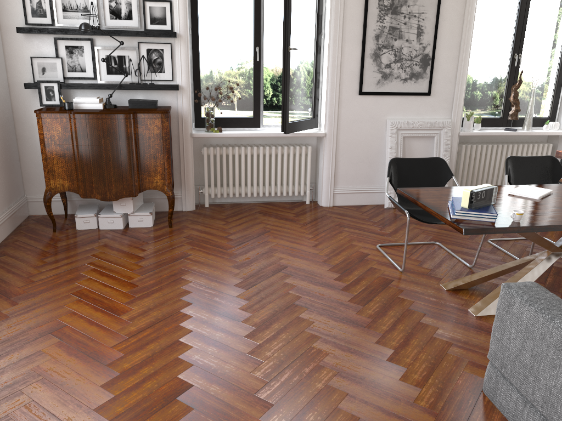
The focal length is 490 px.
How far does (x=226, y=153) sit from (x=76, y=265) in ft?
7.53

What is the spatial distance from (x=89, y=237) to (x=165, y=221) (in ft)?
2.70

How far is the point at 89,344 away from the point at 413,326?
209 cm

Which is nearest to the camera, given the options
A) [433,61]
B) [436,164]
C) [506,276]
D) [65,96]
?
[506,276]

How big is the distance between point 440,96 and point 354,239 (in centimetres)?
226

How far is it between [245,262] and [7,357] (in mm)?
1962

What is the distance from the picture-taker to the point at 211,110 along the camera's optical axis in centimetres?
547

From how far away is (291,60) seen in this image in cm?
520

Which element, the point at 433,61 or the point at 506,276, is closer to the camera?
the point at 506,276

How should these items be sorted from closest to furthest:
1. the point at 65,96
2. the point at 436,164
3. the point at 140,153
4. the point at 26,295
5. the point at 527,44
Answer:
the point at 26,295, the point at 436,164, the point at 140,153, the point at 65,96, the point at 527,44

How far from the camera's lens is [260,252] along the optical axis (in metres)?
4.50

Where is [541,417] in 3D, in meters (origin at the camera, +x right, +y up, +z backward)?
(1.18, -0.89, -2.20)

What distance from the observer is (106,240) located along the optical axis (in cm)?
471

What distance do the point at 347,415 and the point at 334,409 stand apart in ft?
0.24

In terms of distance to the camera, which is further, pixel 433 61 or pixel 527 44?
pixel 527 44

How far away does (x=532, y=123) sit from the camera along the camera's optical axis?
6.21 meters

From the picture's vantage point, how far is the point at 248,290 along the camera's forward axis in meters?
3.75

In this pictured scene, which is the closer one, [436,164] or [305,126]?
[436,164]

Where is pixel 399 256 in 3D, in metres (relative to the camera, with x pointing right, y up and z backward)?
(1.09, -0.33, -4.47)

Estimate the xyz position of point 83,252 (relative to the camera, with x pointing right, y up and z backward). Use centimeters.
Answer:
(-179, -28, -442)

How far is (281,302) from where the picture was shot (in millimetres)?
3577

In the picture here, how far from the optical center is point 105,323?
3239 millimetres

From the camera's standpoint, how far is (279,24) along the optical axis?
27.6 feet
